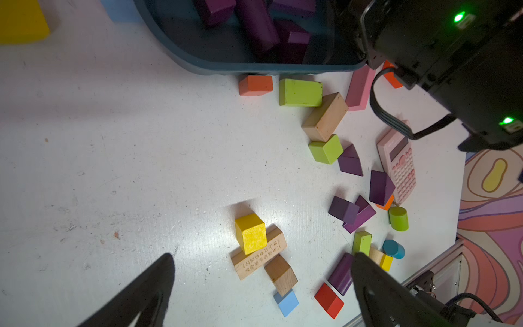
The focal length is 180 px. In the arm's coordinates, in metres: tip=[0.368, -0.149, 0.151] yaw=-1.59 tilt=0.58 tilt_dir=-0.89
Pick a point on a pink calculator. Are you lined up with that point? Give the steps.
Pink calculator: at (399, 164)
Where the gripper would land: (211, 195)
Gap right in the picture ≈ 0.350 m
Gap up in the picture ≈ 0.016 m
Picture right, in the arm's axes = (cos(yaw), sin(yaw)) = (cos(-1.59), sin(-1.59)) = (-0.019, -1.000)
Picture up, in the arm's axes = (-sin(yaw), cos(yaw)) = (1.000, -0.019)
Move = gap right × picture right + gap up × picture up = 0.350 × (-0.019, -1.000) + 0.016 × (1.000, -0.019) = (0.009, -0.350) m
Goal = tip + move = (0.368, -0.149) + (0.009, -0.350) = (0.377, -0.499) m
Length of the move = √(0.009² + (-0.350)²) = 0.350 m
Lined up (within 0.02 m)? 0.350 ≥ 0.02, so no
